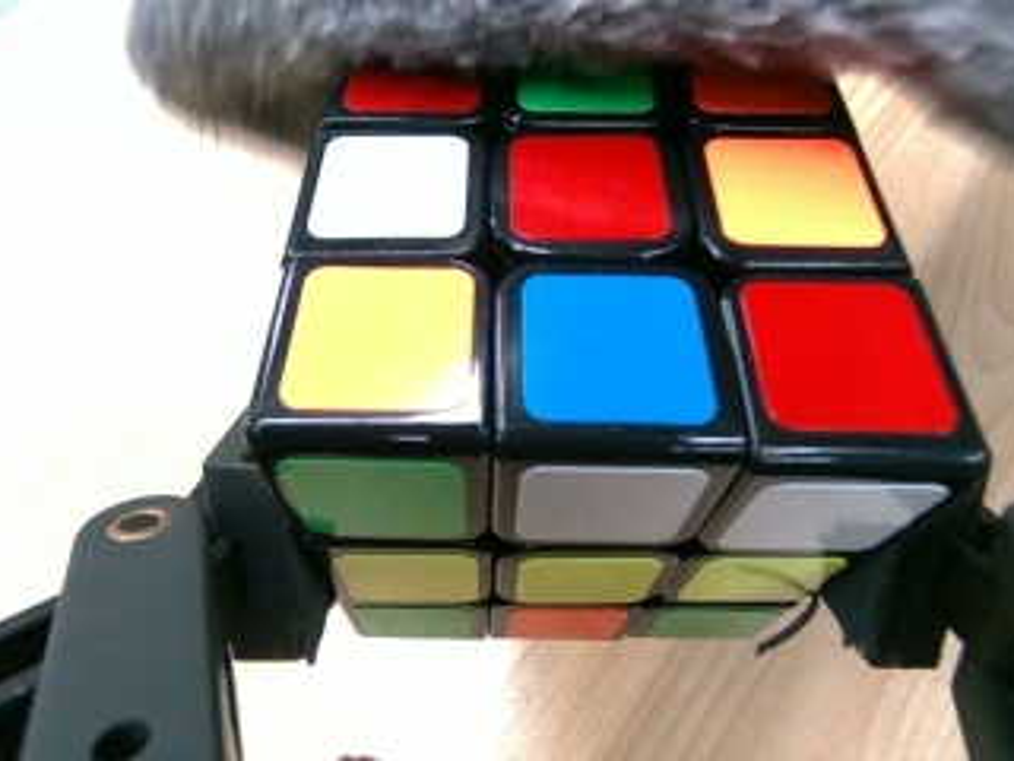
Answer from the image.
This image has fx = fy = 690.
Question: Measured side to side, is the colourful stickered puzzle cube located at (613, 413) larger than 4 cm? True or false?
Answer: true

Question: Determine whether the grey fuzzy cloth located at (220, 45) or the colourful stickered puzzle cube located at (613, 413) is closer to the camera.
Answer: the colourful stickered puzzle cube

